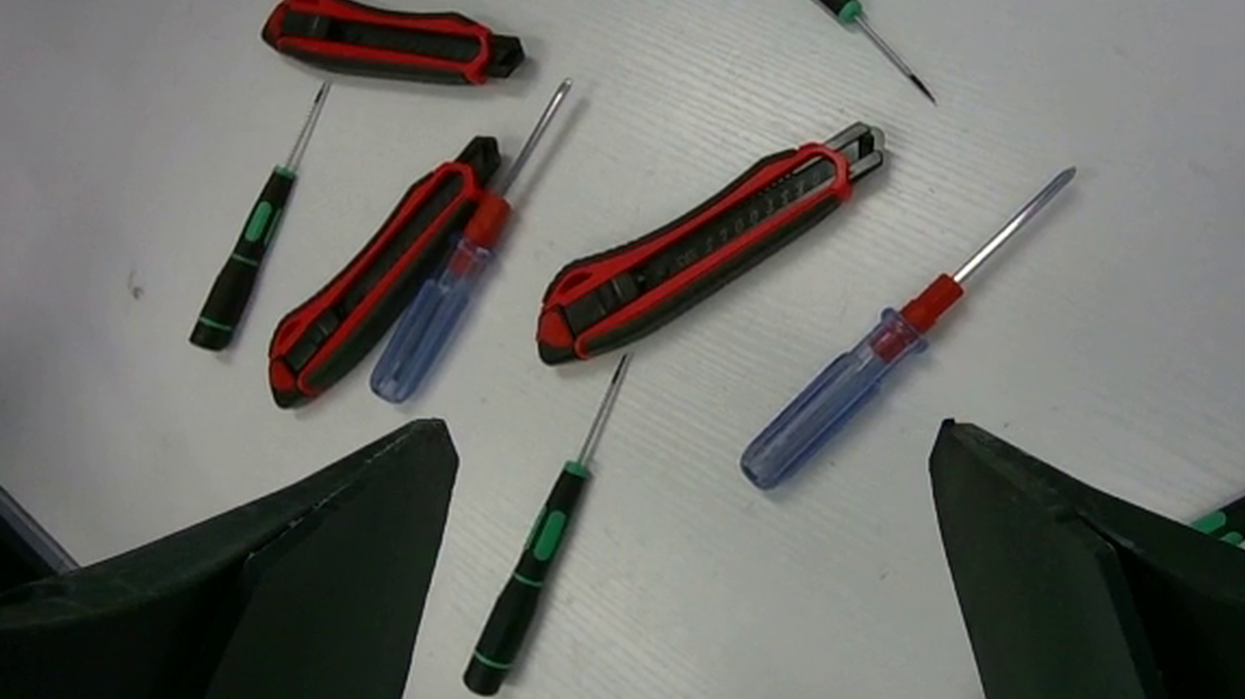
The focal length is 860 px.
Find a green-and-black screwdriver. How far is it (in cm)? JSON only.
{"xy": [517, 604], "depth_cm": 34.0}
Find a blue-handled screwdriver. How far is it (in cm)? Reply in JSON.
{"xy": [851, 378], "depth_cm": 30.4}
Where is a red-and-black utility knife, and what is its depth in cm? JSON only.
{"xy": [614, 296], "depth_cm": 33.8}
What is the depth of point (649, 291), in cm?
33.7
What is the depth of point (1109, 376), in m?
0.288
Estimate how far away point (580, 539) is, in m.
0.347
